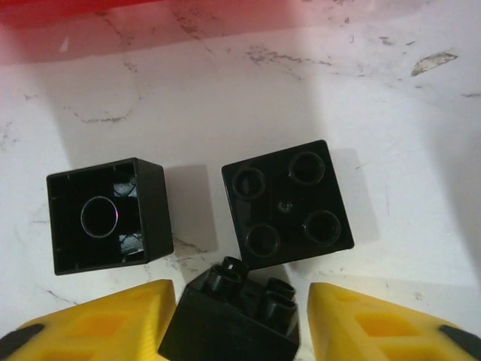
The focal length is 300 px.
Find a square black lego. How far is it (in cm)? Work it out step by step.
Position in the image: (288, 210)
Edge pixels: (273, 152), (300, 259)
Apparent span = sqrt((300 - 273)^2 + (259 - 152)^2) = 110 px
Real span: about 3.0 cm
Distance from the camera = focal length * real span / apparent span = 300 * 3.0 / 110 = 8.2 cm
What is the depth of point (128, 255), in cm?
8.6
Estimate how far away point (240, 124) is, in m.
0.108
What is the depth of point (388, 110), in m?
0.099
